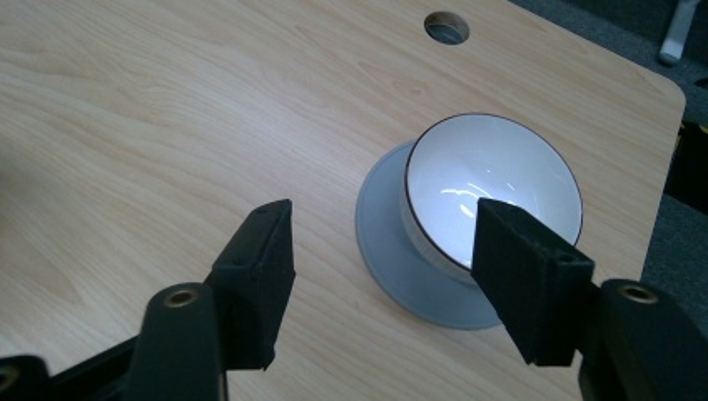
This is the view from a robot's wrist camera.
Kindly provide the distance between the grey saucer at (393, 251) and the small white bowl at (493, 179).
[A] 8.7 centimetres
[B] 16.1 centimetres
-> A
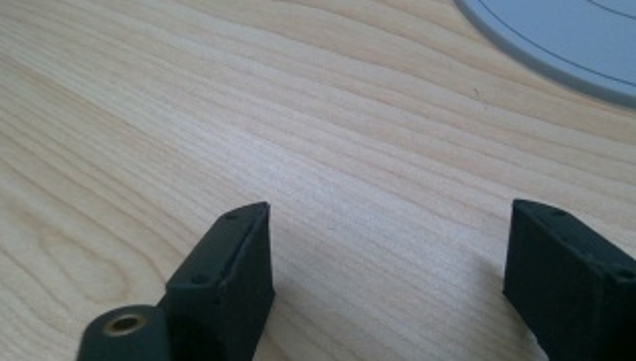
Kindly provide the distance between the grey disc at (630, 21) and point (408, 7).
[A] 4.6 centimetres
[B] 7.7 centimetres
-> B
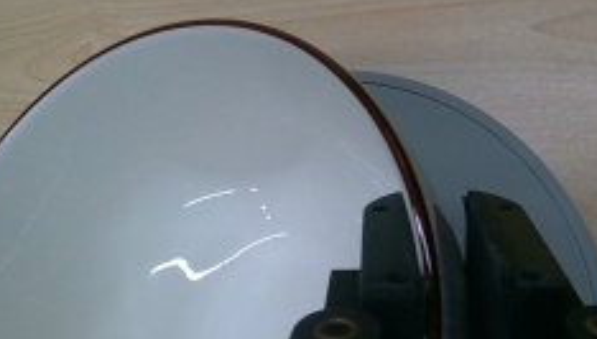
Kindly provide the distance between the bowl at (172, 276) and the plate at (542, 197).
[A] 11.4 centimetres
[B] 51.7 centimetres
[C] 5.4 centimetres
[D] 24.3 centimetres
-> A
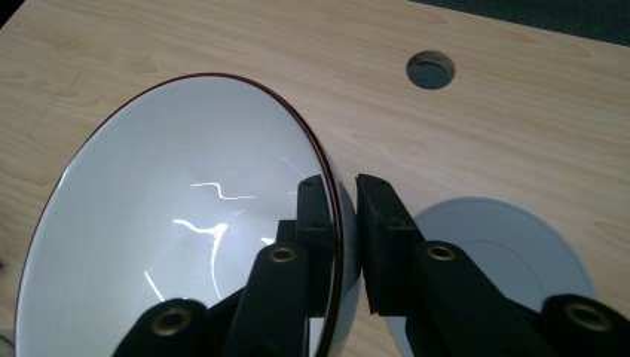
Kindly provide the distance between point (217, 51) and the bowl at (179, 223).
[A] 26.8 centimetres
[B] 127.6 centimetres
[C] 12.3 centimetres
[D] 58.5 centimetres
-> A
